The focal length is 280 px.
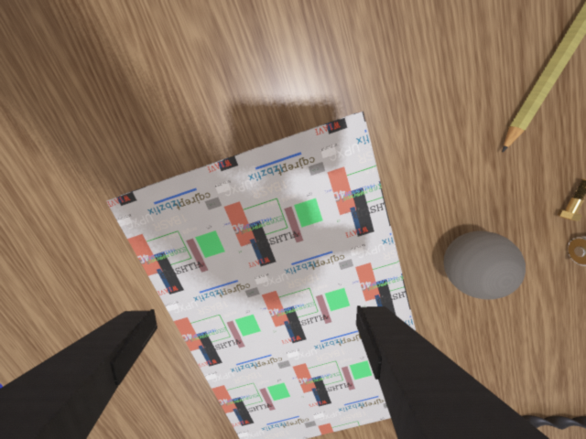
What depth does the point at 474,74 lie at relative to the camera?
5.96 inches

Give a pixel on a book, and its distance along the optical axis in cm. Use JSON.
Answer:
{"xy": [276, 276], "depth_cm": 17.2}

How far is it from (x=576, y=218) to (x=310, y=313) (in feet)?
0.560

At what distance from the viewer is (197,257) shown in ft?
0.549

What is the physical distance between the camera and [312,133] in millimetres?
146

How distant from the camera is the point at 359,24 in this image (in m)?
0.144

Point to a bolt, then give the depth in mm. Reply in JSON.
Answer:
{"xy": [575, 204], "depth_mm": 168}

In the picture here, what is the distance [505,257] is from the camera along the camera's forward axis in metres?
0.146

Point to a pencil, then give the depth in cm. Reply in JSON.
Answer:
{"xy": [548, 77], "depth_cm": 14.6}

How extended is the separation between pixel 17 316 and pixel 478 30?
0.339 meters

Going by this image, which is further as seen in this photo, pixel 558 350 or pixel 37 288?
pixel 558 350

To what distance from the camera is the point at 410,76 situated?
0.151 metres

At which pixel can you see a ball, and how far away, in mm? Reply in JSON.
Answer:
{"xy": [484, 265], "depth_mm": 148}

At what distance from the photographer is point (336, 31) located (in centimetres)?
14.5

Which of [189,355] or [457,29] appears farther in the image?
[189,355]

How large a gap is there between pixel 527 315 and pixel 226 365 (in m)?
0.217

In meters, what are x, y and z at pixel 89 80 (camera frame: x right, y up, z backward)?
(-0.110, 0.075, -0.151)

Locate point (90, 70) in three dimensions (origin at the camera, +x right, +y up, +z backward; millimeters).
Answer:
(-108, 79, -149)

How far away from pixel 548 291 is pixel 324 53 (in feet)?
0.712

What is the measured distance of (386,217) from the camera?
6.32 inches

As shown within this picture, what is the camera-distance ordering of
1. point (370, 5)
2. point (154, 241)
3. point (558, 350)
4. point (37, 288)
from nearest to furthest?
point (370, 5)
point (154, 241)
point (37, 288)
point (558, 350)
